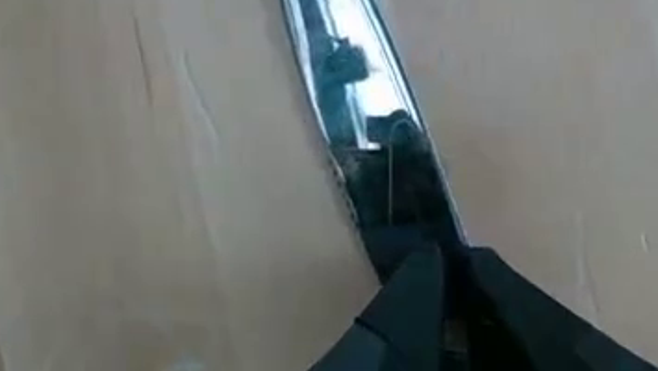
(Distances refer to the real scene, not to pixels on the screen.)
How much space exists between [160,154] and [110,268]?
0.066 ft

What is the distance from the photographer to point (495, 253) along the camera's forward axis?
0.322ft

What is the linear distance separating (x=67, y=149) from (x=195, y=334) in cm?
3.7

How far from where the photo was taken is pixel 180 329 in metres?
0.103

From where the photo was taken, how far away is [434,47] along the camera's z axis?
96 millimetres

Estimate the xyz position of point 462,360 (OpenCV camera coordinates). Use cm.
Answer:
(2.1, 2.8, 9.4)

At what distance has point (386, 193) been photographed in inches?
3.83

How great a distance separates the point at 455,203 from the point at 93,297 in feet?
0.201

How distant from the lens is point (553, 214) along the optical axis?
0.308 ft

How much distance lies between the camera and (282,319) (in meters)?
0.102

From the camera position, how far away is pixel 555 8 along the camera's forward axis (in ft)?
0.309

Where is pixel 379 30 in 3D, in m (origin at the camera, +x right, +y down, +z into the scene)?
(0.008, -0.025, 0.097)

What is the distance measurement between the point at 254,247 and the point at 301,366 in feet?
0.070

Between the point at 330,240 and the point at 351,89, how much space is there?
0.025m

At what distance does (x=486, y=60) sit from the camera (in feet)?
0.312

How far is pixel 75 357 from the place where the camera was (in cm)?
10.5

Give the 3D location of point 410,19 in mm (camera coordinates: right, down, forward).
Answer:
(14, -27, 97)

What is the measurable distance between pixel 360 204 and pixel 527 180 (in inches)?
1.08
